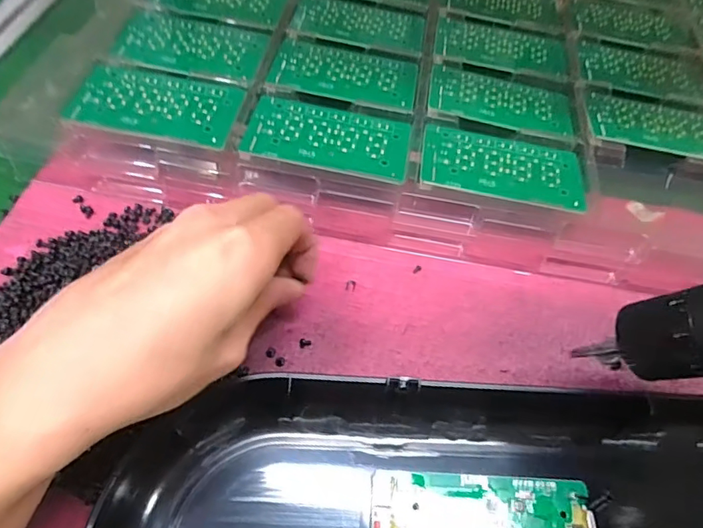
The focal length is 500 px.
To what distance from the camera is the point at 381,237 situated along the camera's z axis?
332 millimetres

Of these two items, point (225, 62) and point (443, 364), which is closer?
point (443, 364)

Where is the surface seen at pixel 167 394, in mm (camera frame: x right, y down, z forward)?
(-67, 47, 180)

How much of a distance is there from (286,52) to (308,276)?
0.207 meters

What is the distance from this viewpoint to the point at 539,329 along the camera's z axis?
30.4 centimetres

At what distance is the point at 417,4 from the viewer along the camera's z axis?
1.421 ft

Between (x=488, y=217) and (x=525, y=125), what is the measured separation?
87 mm

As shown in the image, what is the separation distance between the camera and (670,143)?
0.354 m

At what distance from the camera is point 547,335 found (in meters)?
0.302

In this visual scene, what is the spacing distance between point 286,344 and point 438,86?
0.221m

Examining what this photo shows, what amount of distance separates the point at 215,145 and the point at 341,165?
8.1 cm

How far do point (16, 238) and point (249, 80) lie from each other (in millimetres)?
183

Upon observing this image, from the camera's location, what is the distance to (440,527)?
0.235 m

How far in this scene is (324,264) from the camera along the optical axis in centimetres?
31.9

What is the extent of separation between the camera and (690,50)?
0.428 meters

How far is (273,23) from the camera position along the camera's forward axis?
15.47 inches

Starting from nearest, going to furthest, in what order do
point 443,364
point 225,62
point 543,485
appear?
point 543,485 → point 443,364 → point 225,62

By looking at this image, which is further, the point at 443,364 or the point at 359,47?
the point at 359,47

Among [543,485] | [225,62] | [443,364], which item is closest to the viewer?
[543,485]

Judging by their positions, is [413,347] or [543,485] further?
[413,347]

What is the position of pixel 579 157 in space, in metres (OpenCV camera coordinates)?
(0.158, -0.074, 0.344)

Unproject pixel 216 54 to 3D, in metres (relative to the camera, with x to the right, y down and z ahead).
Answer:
(-0.100, -0.155, 0.368)

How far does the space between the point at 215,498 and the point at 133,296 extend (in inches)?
4.73
